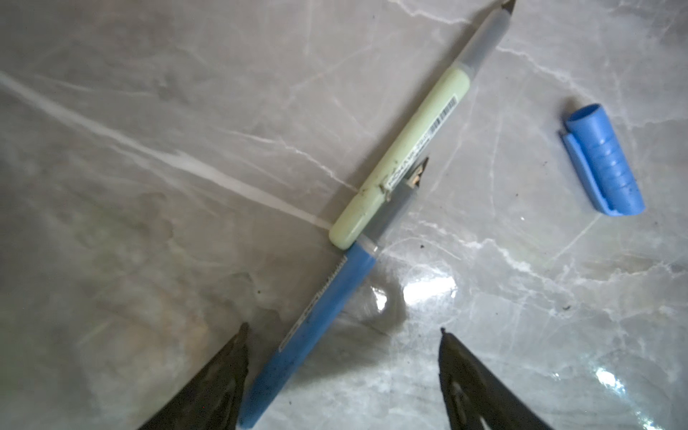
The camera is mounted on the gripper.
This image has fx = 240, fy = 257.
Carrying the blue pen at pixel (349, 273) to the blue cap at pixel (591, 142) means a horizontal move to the right in the frame.
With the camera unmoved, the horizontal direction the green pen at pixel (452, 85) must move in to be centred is left.
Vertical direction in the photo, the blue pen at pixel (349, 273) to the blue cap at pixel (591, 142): up.
